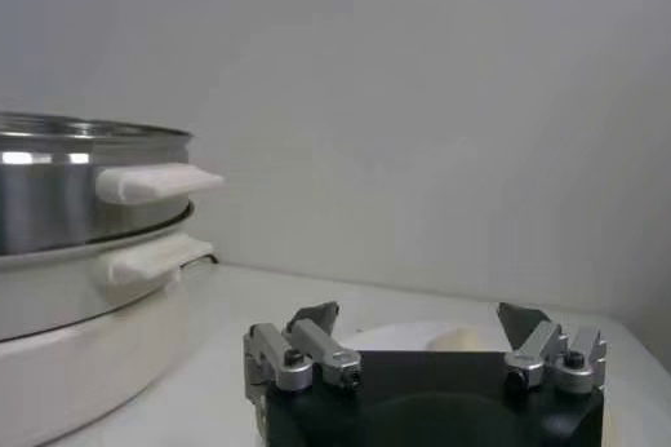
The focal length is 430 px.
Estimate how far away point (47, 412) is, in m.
0.288
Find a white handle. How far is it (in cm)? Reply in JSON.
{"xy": [129, 185], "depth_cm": 28.5}
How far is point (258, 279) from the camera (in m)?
0.649
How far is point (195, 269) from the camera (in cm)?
66.4
